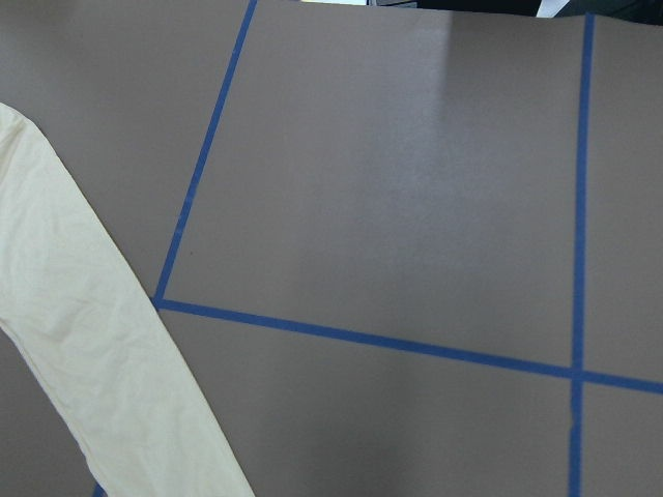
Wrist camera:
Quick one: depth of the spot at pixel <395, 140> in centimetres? Its depth is about 51.5 cm.
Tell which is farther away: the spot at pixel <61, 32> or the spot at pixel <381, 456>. It's the spot at pixel <61, 32>.
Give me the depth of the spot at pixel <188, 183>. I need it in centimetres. 52.5 cm from the camera.
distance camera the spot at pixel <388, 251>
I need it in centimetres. Estimated at 47.5 cm.
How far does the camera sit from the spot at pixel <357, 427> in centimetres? Roughly 42.3 cm from the viewpoint.
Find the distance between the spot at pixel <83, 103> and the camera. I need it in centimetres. Approximately 57.8 cm.
